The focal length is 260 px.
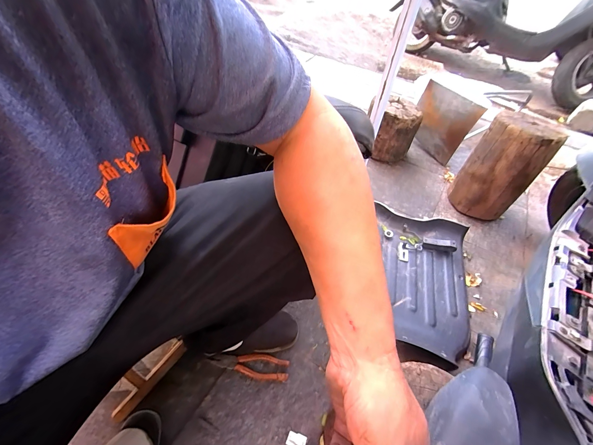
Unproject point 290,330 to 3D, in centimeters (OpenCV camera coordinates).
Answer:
(-1.5, 26.2, 62.2)

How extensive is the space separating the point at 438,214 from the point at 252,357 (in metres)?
0.811

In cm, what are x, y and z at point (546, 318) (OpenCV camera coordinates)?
(37.7, 14.4, 38.5)

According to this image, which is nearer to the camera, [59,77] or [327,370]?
[59,77]

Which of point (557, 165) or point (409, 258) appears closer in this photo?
point (409, 258)

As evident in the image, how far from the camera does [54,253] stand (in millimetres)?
206

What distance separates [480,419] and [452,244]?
2.001ft

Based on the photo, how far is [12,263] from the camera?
0.192 meters

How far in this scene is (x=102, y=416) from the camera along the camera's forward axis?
1.758 ft

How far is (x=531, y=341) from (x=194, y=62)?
1.798 feet

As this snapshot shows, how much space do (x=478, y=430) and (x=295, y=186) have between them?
12.07 inches

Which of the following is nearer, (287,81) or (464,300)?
(287,81)

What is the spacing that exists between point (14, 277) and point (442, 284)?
85.6cm

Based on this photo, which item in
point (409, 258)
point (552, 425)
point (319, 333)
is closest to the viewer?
point (552, 425)

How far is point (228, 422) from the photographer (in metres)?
0.544

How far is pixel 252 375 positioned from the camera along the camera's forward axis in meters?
0.588

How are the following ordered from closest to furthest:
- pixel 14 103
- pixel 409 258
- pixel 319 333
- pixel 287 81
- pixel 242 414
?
pixel 14 103
pixel 287 81
pixel 242 414
pixel 319 333
pixel 409 258

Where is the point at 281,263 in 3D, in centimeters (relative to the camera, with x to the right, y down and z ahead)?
(-1.8, 5.0, 31.0)

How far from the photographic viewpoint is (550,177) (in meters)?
1.164

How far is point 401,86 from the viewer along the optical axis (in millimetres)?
1673

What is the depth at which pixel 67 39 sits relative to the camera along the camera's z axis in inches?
5.79

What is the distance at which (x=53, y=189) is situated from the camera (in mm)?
175

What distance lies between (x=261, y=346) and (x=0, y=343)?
1.584 ft
